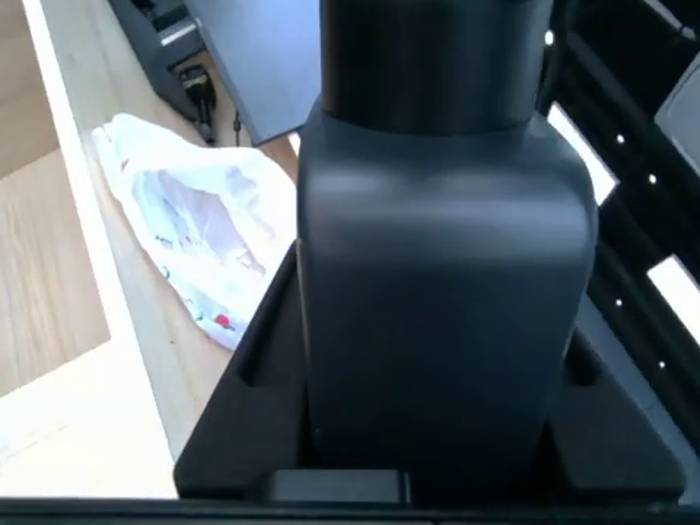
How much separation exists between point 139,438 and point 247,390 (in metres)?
0.297

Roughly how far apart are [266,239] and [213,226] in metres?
0.079

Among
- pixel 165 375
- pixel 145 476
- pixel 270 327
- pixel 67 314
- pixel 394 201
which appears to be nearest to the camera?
pixel 394 201

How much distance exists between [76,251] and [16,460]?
796mm

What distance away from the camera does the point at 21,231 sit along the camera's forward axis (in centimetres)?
110.9

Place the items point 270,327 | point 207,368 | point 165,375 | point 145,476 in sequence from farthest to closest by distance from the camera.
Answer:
point 207,368 > point 165,375 > point 145,476 > point 270,327

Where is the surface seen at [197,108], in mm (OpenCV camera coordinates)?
(-325, -329, 1020)

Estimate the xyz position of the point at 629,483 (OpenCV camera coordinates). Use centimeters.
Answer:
(3.8, 3.0, 6.2)

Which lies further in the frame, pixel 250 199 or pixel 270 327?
pixel 250 199

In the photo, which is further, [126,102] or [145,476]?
[126,102]

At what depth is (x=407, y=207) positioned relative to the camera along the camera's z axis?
0.181 ft

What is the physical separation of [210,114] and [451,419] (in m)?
1.094

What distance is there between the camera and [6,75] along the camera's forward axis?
929 mm

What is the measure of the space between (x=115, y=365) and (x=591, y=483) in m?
0.353

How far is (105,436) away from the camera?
33.3 centimetres

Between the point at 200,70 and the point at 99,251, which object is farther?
the point at 200,70

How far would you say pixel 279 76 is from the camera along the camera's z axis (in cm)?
92.0

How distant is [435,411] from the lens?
6.8cm

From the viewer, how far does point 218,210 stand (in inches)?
28.23

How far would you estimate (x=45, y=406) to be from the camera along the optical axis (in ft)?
1.162

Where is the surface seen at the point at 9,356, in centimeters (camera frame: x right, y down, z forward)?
(-69.8, 19.3, 99.0)

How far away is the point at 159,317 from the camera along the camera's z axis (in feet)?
1.382

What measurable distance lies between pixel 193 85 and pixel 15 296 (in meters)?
0.598
